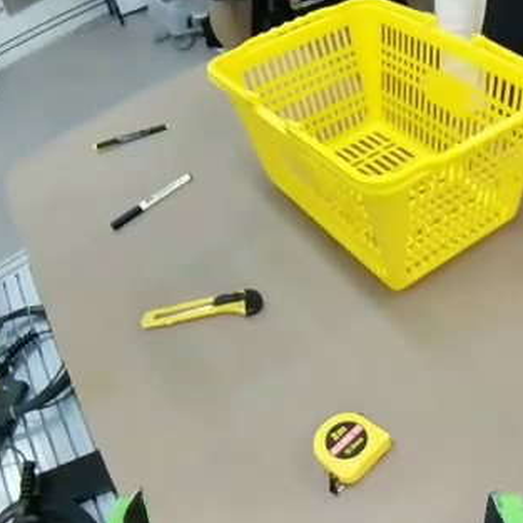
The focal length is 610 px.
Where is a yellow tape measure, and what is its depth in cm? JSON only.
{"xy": [351, 446], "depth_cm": 53.1}
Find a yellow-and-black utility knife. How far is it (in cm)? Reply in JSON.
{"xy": [199, 308], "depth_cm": 68.5}
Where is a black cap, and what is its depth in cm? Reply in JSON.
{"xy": [126, 218], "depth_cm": 82.6}
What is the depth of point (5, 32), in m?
3.530
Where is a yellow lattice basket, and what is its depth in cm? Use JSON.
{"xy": [386, 131], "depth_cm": 83.0}
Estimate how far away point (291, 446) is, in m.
0.568
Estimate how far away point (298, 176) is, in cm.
66.3
